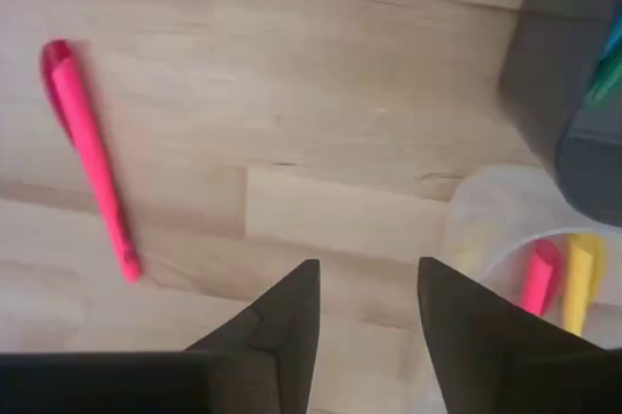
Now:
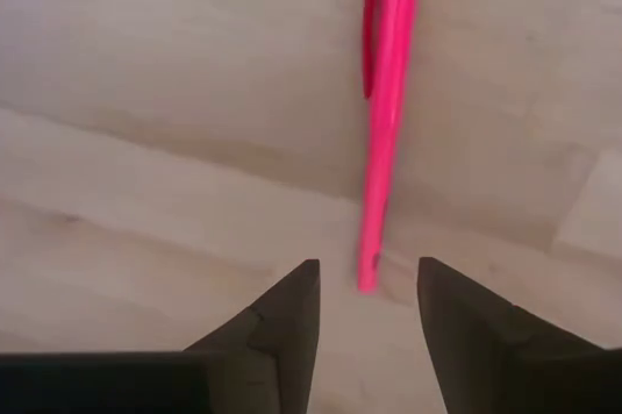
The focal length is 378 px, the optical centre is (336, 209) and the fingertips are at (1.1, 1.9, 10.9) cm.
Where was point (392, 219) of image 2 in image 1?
[136, 228]
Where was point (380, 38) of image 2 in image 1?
[68, 114]
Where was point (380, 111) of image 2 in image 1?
[86, 158]
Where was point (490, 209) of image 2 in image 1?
[195, 215]
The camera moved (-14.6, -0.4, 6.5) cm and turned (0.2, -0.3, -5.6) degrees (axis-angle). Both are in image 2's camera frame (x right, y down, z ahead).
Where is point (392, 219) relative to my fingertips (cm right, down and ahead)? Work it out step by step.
Same point in image 1: (136, 228)
Lens distortion: small
With the camera's turn undone = (136, 228) rotated by (-0.2, 0.3, 5.6) degrees = (138, 210)
Parallax in x = 138 - 392 = -254 px
Pixels from centre = 138 - 336 = -198 px
Depth = (focal length * move right - pixels from centre * move ahead) / parallax = (378 * (-14.6) - (-198) * 6.5) / (-254) = (-5518.8 - (-1287)) / (-254) = -4231.8 / (-254) = 16.7 cm
Right of the camera = (x - centre x) * depth / focal length = (392 - 336) * 16.7 / 378 = 2.5 cm
Down from the camera = (y - centre y) * depth / focal length = (219 - 209) * 16.7 / 378 = 0.4 cm
From the fingertips = (right, down, depth) - fingertips = (2.5, 0.4, 16.7) - (1.1, 1.9, 10.9) = (1.4, -1.5, 5.8) cm
Is that point where the fingertips would close? no
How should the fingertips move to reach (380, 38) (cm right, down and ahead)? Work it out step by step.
Same point in image 1: (68, 114)
Lens distortion: small
With the camera's turn undone = (68, 114) rotated by (-0.2, 0.3, 5.6) degrees = (82, 90)
Parallax in x = 82 - 380 = -298 px
Pixels from centre = 82 - 336 = -254 px
Depth = (focal length * move right - pixels from centre * move ahead) / parallax = (378 * (-14.6) - (-254) * 6.5) / (-298) = (-5518.8 - (-1651)) / (-298) = -3867.8 / (-298) = 13.0 cm
Right of the camera = (x - centre x) * depth / focal length = (380 - 336) * 13.0 / 378 = 1.5 cm
Down from the camera = (y - centre y) * depth / focal length = (38 - 209) * 13.0 / 378 = -5.9 cm
From the fingertips = (right, down, depth) - fingertips = (1.5, -5.9, 13.0) - (1.1, 1.9, 10.9) = (0.4, -7.8, 2.1) cm
Is that point where the fingertips would close? no
